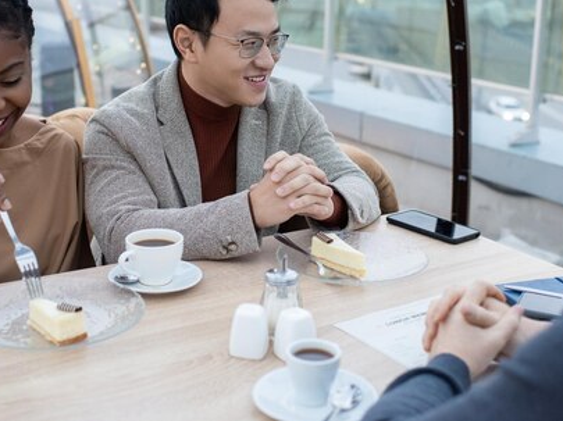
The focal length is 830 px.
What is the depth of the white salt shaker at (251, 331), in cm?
134.8
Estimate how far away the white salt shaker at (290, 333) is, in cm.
135.4
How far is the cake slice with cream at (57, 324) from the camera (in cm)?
140.1
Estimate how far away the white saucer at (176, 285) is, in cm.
167.0
